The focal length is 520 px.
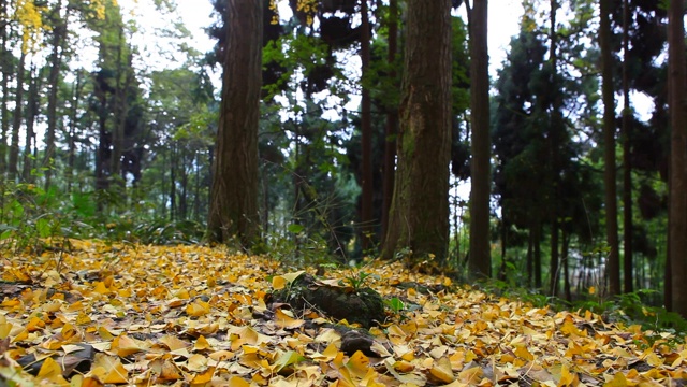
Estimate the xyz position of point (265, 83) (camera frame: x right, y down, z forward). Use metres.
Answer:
(-2.21, -3.12, 14.77)

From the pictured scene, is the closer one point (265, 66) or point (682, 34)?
point (682, 34)

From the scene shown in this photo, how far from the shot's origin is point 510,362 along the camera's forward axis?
83.3 inches

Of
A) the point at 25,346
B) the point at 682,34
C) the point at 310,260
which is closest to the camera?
the point at 25,346

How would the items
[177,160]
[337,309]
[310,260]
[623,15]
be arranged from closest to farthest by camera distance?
[337,309], [310,260], [623,15], [177,160]

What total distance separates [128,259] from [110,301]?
1.77 meters

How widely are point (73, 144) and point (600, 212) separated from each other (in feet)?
80.5

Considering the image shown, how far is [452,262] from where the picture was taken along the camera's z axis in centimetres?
538

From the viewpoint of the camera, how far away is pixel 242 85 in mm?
6637

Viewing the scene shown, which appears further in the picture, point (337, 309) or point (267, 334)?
point (337, 309)

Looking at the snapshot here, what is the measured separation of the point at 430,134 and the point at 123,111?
19.8 m

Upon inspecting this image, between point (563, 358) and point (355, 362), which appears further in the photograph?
point (563, 358)

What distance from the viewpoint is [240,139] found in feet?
21.5

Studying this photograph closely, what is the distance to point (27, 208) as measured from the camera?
4105 mm

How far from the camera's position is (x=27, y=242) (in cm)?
395

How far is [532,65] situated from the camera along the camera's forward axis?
18.3 metres

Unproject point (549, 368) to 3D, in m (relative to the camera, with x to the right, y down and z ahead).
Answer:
(0.81, 0.69, 2.06)

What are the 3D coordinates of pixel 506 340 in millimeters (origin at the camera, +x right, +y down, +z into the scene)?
(803, 723, 2570)

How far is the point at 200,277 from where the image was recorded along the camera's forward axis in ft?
11.3

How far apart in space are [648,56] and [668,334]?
12.9m

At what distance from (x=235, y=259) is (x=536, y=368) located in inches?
124

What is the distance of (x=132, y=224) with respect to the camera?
759 centimetres

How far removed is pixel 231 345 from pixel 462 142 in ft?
49.9
